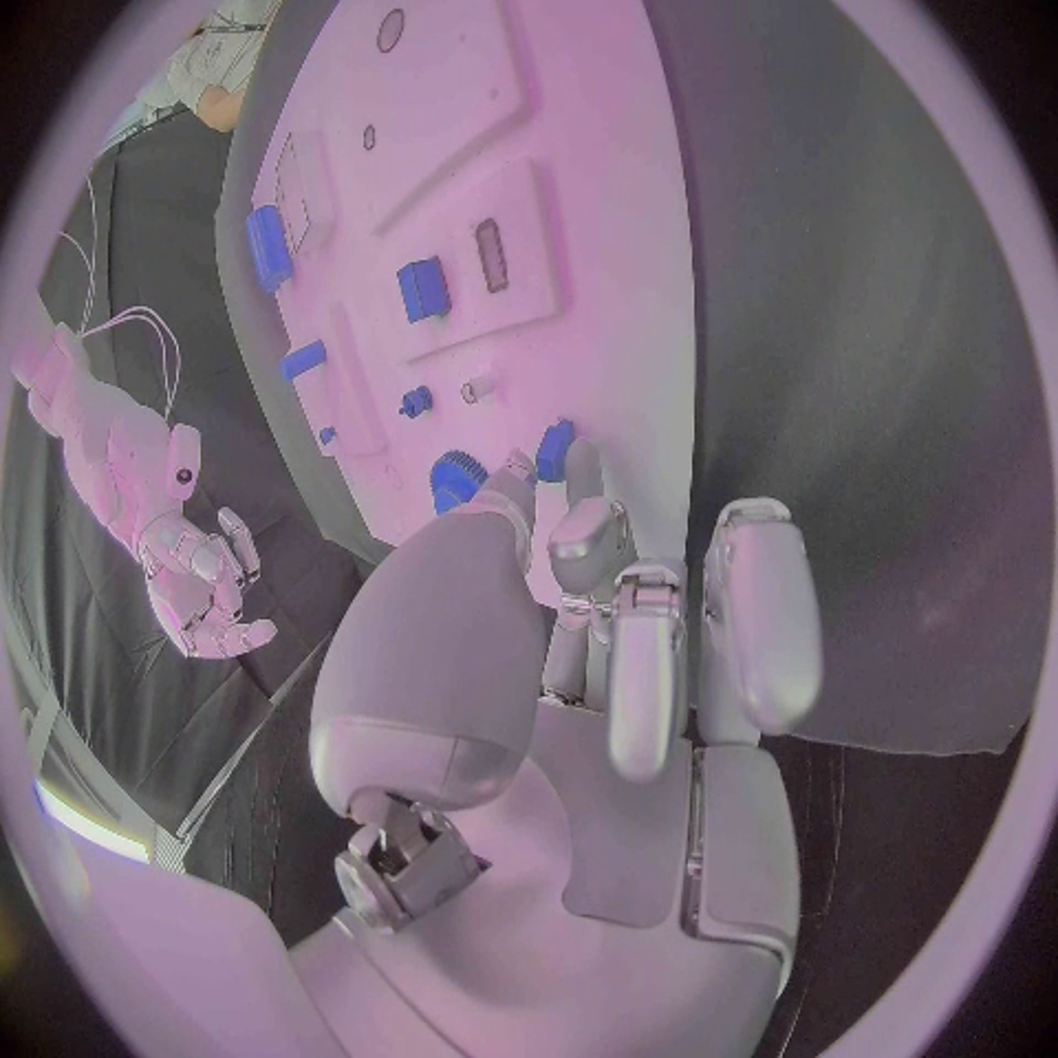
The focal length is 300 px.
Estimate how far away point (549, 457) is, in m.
0.127
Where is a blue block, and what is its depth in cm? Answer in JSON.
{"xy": [424, 287], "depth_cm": 11.2}
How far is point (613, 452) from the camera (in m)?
0.131
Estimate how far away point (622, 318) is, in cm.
9.8
